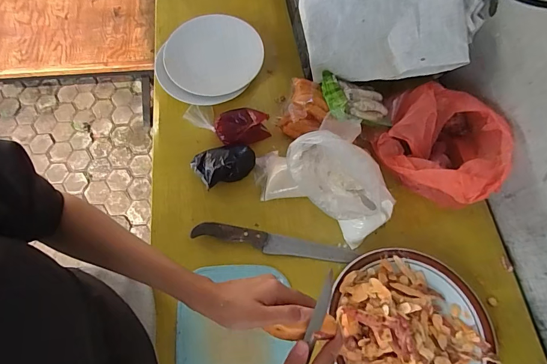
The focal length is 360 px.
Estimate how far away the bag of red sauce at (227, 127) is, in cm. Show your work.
Opposite edges: (183, 116), (267, 120)
Physical size across the line of sight ≈ 15.8 cm
Size in pixels = √((267 − 183)² + (120 − 116)²) = 84 px
Depth = focal length × physical size ÷ size in pixels = 360 × 15.8 ÷ 84 = 67.7 cm
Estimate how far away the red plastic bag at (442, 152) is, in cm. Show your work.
Opposite edges: (392, 107), (510, 170)
Physical size across the line of sight ≈ 23.5 cm
Size in pixels = √((510 − 392)² + (170 − 107)²) = 134 px
Depth = focal length × physical size ÷ size in pixels = 360 × 23.5 ÷ 134 = 63.1 cm
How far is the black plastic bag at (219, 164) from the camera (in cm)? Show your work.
Opposite edges: (193, 171), (255, 155)
Physical size across the line of sight ≈ 11.4 cm
Size in pixels = √((255 − 193)² + (171 − 155)²) = 64 px
Depth = focal length × physical size ÷ size in pixels = 360 × 11.4 ÷ 64 = 64.1 cm
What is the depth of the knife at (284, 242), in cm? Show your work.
Opposite edges: (193, 228), (352, 260)
Physical size across the line of sight ≈ 27.2 cm
Size in pixels = √((352 − 193)² + (260 − 228)²) = 162 px
Depth = focal length × physical size ÷ size in pixels = 360 × 27.2 ÷ 162 = 60.4 cm
